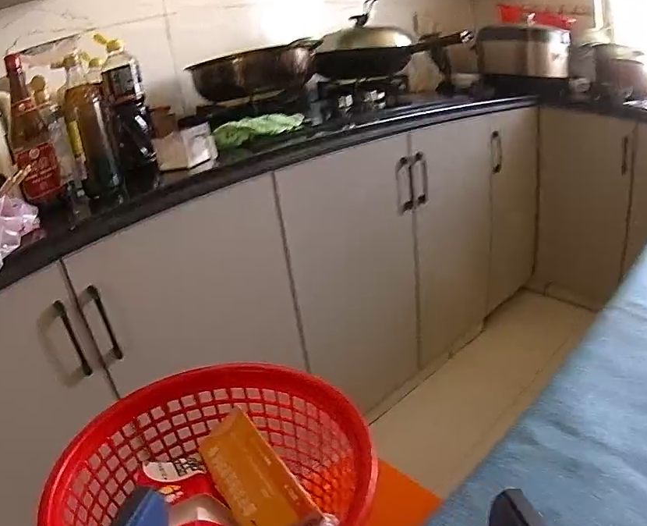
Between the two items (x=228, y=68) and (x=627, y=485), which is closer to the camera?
(x=627, y=485)

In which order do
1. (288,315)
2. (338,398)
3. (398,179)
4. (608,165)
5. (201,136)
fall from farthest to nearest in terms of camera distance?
1. (608,165)
2. (398,179)
3. (288,315)
4. (201,136)
5. (338,398)

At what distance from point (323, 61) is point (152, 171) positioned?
26.21 inches

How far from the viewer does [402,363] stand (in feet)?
4.147

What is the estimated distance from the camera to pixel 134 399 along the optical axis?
1.025ft

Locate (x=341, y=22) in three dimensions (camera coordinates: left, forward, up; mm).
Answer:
(-62, 1547, 864)

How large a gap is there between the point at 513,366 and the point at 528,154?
0.719 metres

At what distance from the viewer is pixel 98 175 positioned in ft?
2.302

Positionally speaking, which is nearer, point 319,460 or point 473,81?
point 319,460

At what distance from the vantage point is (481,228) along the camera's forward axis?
4.571 ft

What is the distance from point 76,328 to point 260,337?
0.362m

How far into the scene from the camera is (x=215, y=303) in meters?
0.809

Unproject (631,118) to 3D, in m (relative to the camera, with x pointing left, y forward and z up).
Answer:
(-0.974, 1.271, 0.522)

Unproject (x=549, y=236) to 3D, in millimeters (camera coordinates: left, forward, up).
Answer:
(-843, 1656, 131)

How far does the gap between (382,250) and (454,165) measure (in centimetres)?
33.7

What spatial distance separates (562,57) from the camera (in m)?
1.445

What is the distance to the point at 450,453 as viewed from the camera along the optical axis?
43.33 inches

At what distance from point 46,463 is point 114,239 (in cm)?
37.3

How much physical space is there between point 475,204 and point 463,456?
2.323ft

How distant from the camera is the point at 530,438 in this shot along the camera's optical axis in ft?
0.769

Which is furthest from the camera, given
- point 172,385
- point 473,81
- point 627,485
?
point 473,81

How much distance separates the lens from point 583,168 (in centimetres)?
146.2

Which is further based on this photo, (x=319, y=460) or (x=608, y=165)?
(x=608, y=165)
